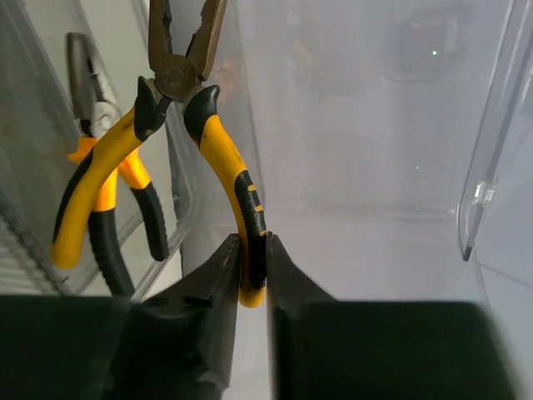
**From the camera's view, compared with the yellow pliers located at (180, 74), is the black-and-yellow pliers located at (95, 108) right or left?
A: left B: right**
A

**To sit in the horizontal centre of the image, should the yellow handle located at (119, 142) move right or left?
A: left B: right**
B

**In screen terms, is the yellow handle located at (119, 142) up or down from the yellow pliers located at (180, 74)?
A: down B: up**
A

